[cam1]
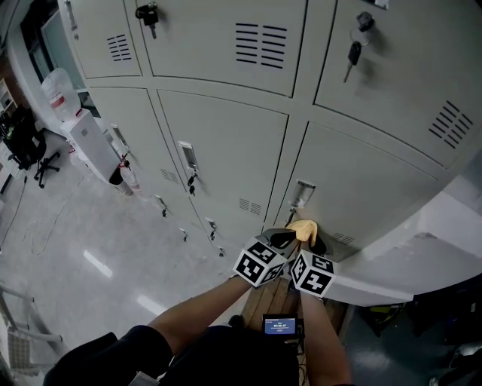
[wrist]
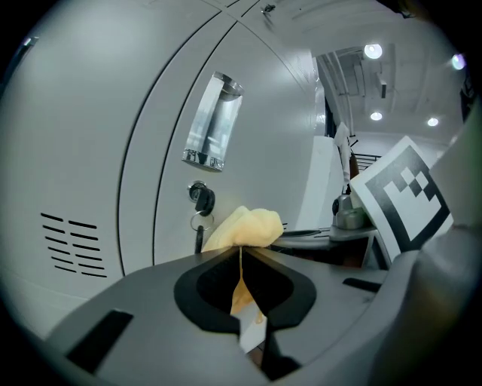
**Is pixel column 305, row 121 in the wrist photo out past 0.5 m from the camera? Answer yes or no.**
No

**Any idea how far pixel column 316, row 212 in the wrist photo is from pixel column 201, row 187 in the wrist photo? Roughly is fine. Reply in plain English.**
Taking depth into account, pixel column 316, row 212 in the wrist photo and pixel column 201, row 187 in the wrist photo are 0.27 m apart.

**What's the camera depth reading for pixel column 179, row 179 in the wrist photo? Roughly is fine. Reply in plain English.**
Pixel column 179, row 179 in the wrist photo appears at a camera distance of 0.09 m.

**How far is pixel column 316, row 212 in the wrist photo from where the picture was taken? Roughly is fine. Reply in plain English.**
Pixel column 316, row 212 in the wrist photo has a depth from the camera of 0.24 m.

